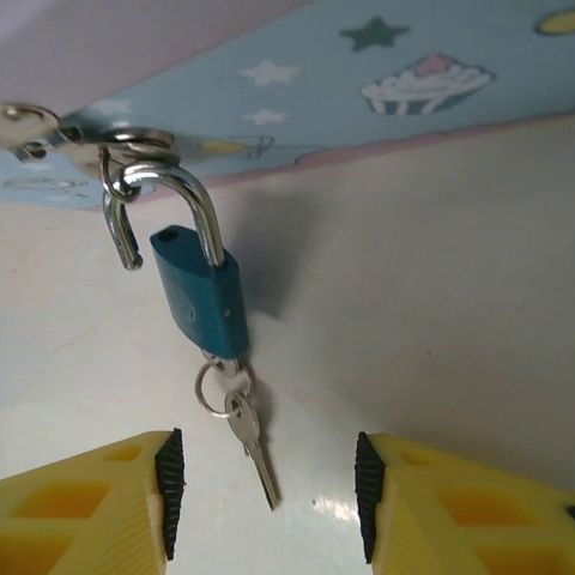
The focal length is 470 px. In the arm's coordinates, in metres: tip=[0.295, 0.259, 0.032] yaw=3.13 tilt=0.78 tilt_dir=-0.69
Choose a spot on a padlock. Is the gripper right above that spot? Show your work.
Padlock: at (204, 294)
Going straight down, the gripper lands at: (318, 433)
Error right in the image ≈ -0.014 m
Error up in the image ≈ 0.033 m
Image right, in the arm's axes = (cos(yaw), sin(yaw)) = (cos(3.13), sin(3.13)) = (-1.000, 0.012)
Image up, in the arm's axes = (-sin(yaw), cos(yaw)) = (-0.012, -1.000)
Move = error right × image right + error up × image up = -0.014 × (-1.000, 0.012) + 0.033 × (-0.012, -1.000) = (0.014, -0.033) m
New position = tip + move = (0.295, 0.259) + (0.014, -0.033) = (0.309, 0.226) m
Length of the move = √(0.014² + (-0.033)²) = 0.036 m
Lined up (within 0.02 m)? 0.036 ≥ 0.02, so no
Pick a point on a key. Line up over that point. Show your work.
Key: at (255, 449)
Going straight down, the gripper lands at: (318, 433)
Error right in the image ≈ -0.017 m
Error up in the image ≈ -0.006 m
Image right, in the arm's axes = (cos(yaw), sin(yaw)) = (cos(3.13), sin(3.13)) = (-1.000, 0.012)
Image up, in the arm's axes = (-sin(yaw), cos(yaw)) = (-0.012, -1.000)
Move = error right × image right + error up × image up = -0.017 × (-1.000, 0.012) + (-0.006) × (-0.012, -1.000) = (0.017, 0.006) m
New position = tip + move = (0.295, 0.259) + (0.017, 0.006) = (0.312, 0.265) m
Length of the move = √(0.017² + 0.006²) = 0.018 m
Lined up to begin with (within 0.02 m)? 0.018 < 0.02, so yes
